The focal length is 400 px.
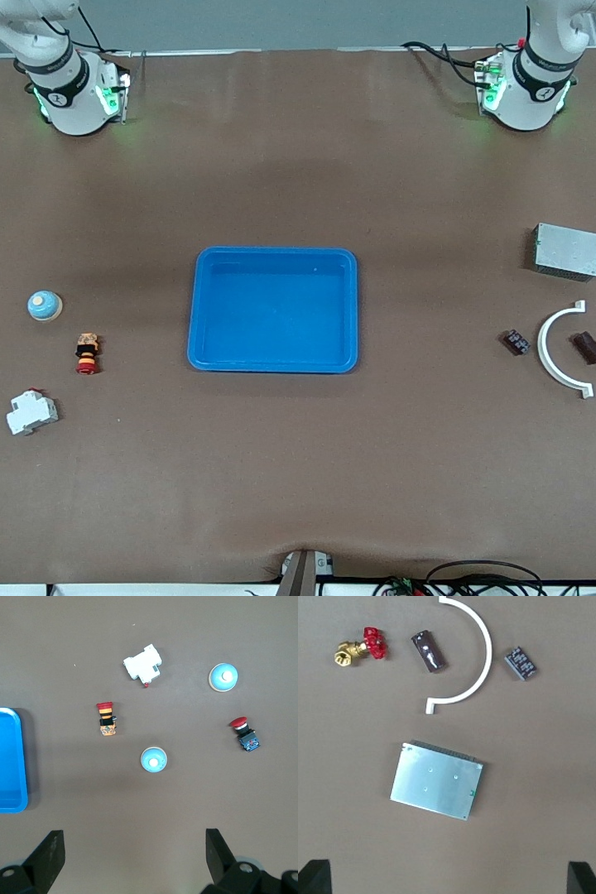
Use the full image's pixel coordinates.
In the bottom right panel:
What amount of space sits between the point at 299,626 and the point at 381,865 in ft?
1.411

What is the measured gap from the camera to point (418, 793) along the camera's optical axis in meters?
0.655

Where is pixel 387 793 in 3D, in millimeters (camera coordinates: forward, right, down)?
(700, -101, 82)

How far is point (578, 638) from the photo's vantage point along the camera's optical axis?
61.2 cm

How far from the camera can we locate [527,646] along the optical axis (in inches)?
24.56

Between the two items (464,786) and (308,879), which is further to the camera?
(464,786)

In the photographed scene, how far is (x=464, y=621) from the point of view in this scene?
62.7cm

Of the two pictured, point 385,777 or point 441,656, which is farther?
point 385,777

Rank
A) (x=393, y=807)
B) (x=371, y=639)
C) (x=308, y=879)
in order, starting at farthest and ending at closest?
(x=393, y=807)
(x=371, y=639)
(x=308, y=879)

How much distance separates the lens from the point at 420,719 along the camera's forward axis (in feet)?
2.189

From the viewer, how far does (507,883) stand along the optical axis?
27.96 inches

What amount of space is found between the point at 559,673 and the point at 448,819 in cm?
30.7

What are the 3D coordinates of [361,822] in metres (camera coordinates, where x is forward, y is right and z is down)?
(0.716, -0.148, 0.134)

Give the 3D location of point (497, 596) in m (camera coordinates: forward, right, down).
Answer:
(0.613, 0.078, -0.232)

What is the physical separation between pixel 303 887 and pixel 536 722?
55.5 centimetres

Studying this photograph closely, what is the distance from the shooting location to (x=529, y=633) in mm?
620

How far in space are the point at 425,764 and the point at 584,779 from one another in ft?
0.865

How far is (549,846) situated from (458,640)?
0.380 meters

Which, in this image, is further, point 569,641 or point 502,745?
point 502,745

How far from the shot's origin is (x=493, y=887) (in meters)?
0.715

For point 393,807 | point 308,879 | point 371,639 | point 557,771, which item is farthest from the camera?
point 393,807

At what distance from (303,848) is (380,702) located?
0.995 feet

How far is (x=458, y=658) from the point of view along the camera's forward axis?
0.640 metres
